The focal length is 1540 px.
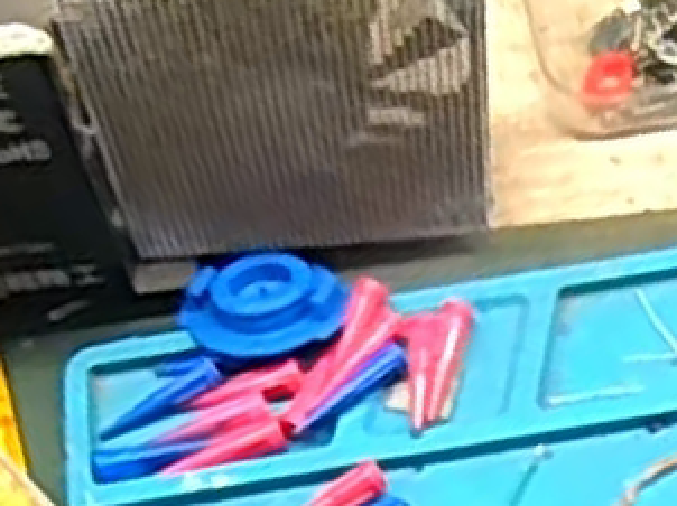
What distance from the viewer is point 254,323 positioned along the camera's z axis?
33.0 cm

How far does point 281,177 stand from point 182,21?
0.044 m

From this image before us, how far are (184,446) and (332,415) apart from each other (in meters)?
0.031

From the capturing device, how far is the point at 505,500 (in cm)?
30.7

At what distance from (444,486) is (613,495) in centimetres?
3.4

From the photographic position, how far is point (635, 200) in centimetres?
35.4

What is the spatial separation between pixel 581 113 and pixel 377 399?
93mm

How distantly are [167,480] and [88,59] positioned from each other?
0.283ft

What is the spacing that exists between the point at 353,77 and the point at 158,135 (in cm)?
4.1

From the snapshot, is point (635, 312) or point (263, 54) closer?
point (263, 54)

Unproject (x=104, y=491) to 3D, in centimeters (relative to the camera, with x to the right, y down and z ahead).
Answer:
(-4.8, 4.9, 31.6)

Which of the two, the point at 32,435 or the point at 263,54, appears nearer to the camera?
the point at 263,54

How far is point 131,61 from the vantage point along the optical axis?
11.75 inches

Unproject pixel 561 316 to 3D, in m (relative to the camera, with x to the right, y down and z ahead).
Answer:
(0.048, 0.014, 0.331)

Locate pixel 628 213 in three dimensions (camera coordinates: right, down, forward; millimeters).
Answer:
(67, -9, 353)

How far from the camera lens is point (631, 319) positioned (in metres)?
0.329

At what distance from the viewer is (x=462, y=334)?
1.073 ft

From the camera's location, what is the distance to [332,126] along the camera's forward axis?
31.2cm

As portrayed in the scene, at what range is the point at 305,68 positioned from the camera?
0.989ft

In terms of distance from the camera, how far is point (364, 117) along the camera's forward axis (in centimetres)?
31.1
